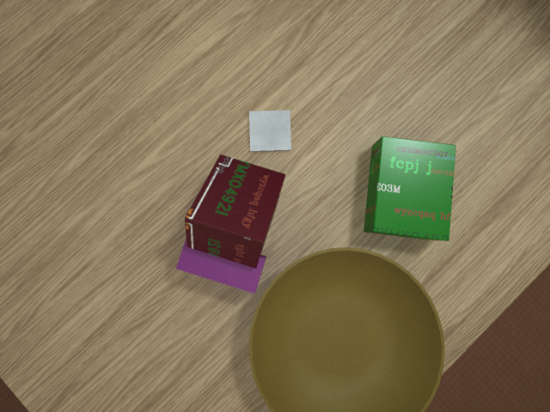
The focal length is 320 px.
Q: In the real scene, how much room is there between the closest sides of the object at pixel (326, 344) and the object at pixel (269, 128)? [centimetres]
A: 11.8
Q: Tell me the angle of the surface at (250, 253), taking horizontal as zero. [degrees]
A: 56
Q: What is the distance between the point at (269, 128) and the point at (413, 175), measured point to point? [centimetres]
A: 16.0
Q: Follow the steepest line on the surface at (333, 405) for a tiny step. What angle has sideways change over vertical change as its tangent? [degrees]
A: 55
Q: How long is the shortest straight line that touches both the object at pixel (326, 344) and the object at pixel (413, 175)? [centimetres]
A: 1.9
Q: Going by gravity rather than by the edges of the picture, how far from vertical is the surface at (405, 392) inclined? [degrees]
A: 45
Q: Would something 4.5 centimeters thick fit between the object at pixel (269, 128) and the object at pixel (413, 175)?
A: Yes.
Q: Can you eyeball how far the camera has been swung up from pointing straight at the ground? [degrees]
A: 5
